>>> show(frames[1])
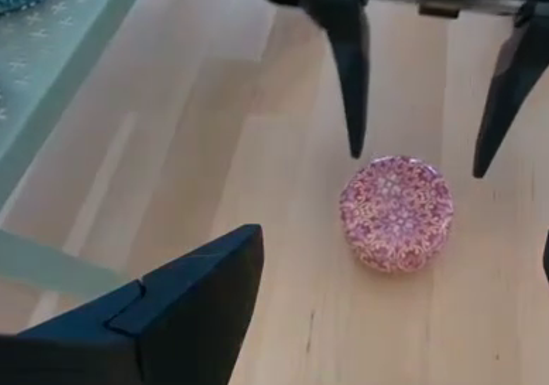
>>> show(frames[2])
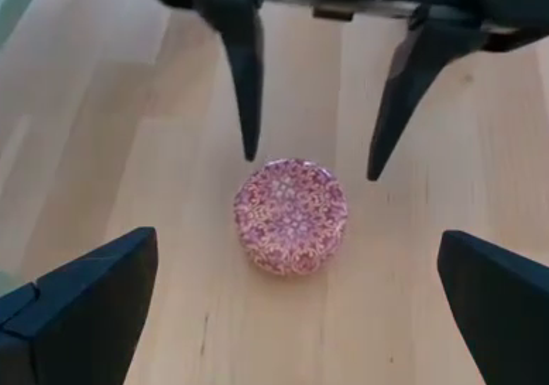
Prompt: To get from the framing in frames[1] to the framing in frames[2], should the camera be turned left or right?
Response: right

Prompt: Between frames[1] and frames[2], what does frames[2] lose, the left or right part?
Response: left

